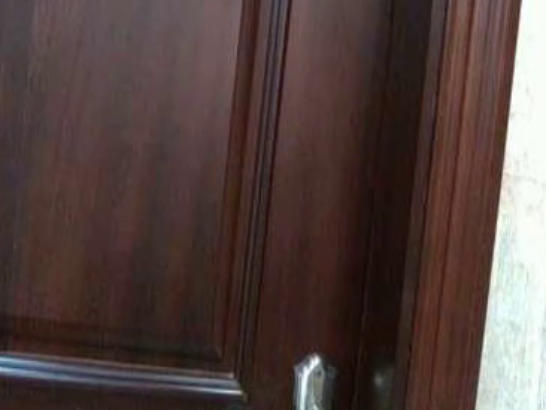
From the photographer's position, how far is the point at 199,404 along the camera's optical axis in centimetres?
48.2

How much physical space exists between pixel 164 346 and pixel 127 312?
4.3 cm

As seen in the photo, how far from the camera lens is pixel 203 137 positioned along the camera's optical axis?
49.0 centimetres

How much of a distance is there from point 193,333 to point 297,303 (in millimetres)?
107

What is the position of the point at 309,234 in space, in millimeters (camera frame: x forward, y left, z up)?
(503, -39, -23)

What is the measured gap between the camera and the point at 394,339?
0.442 meters

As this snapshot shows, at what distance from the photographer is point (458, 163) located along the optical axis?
0.416 metres

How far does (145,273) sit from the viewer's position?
481mm

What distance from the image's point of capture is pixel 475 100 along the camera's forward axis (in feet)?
1.369

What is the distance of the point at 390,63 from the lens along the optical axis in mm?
508

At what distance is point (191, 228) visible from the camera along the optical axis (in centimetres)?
48.7

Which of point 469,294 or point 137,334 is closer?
point 469,294

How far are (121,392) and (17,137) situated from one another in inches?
7.73

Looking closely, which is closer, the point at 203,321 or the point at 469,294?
the point at 469,294

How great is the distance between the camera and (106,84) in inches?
18.88

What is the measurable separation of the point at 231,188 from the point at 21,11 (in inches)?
8.48

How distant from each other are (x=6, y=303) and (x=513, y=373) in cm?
47.3

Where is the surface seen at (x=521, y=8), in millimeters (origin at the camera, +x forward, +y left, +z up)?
(422, -222, 132)

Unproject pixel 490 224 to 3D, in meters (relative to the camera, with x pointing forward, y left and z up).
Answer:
(0.413, -0.193, -0.012)

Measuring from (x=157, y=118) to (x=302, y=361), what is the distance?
23.0cm
